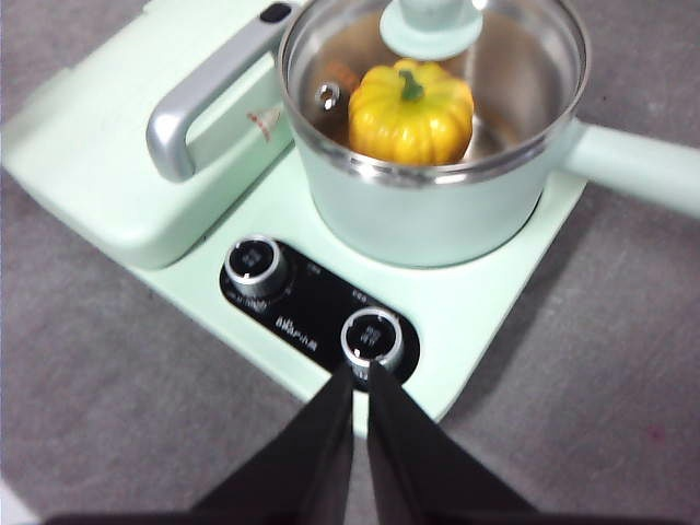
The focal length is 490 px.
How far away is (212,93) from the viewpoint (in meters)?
0.287

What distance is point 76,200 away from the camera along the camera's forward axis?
0.305 metres

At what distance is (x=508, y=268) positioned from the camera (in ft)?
0.964

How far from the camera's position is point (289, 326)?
0.286 m

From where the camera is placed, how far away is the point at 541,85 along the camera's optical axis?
0.903 feet

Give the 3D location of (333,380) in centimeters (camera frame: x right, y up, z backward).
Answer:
(-0.6, -2.7, -11.0)

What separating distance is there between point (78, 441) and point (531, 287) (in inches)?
12.59

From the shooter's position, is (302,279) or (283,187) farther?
(283,187)

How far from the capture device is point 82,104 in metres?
0.344

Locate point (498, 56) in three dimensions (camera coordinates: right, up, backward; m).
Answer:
(0.082, 0.121, -0.292)

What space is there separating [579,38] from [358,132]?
0.127 meters

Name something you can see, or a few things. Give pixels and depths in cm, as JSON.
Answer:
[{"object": "pumpkin", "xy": [412, 109], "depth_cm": 29.0}]

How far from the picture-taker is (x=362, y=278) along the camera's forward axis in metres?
0.299

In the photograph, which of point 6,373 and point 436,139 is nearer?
point 436,139

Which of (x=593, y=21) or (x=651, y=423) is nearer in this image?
(x=651, y=423)

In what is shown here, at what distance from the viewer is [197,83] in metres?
0.286

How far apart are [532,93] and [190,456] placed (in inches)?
11.82

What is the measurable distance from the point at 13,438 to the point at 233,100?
0.871 ft
